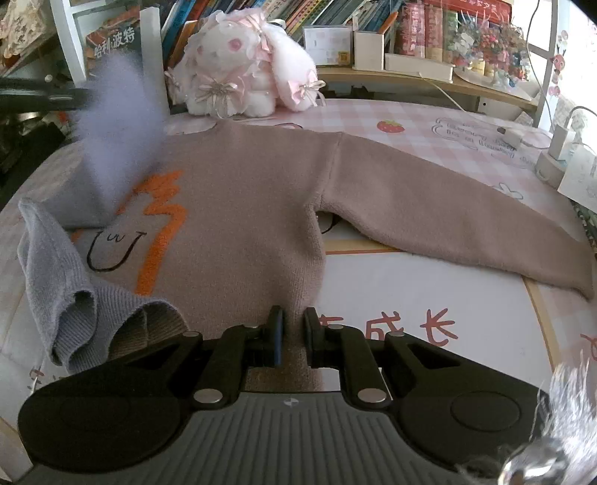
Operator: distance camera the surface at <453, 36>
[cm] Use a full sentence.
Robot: Measured from the camera, the surface at <453, 36> is 32.4 cm away.
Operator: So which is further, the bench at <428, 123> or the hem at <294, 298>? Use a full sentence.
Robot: When the bench at <428, 123> and the hem at <294, 298> are compared by camera distance, the farther is the bench.
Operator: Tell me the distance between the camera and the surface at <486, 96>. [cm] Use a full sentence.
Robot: The camera is separated from the surface at <486, 96> by 36.5 cm.
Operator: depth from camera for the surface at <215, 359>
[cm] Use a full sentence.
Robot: The picture puts the surface at <215, 359> at a depth of 7.2 cm.
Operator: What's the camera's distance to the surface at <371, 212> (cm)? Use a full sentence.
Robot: Seen from the camera, the surface at <371, 212> lies at a depth of 19.7 cm.
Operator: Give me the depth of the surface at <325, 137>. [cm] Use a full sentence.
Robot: The surface at <325, 137> has a depth from the camera of 26.6 cm.
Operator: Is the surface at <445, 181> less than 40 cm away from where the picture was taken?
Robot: Yes.
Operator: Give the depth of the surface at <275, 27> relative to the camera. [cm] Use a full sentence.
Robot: The surface at <275, 27> appears at a camera distance of 30.9 cm.
